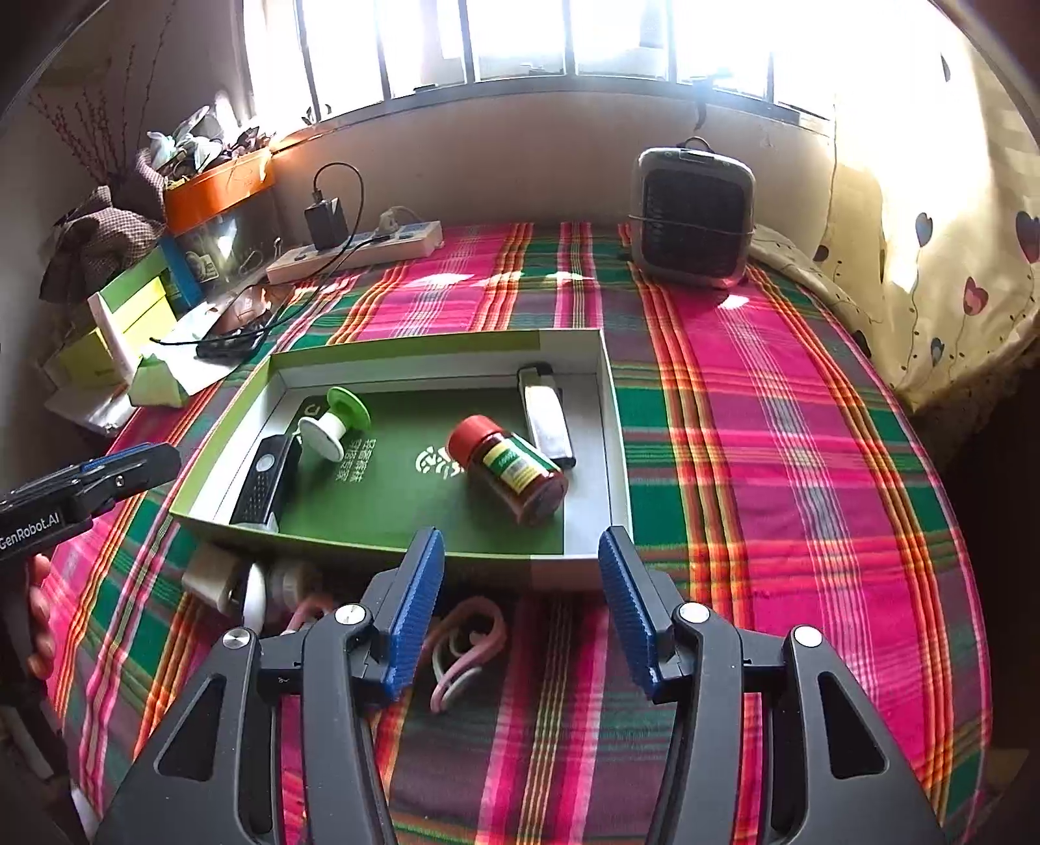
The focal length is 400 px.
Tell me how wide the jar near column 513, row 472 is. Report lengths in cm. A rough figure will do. Around 3 centimeters
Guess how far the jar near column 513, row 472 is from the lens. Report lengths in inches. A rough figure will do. Around 7 inches
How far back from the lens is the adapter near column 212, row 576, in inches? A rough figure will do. Around 6 inches
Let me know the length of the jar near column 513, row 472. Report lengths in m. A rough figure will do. Around 0.06 meters
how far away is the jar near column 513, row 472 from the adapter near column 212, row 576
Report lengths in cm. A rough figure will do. Around 17 centimeters
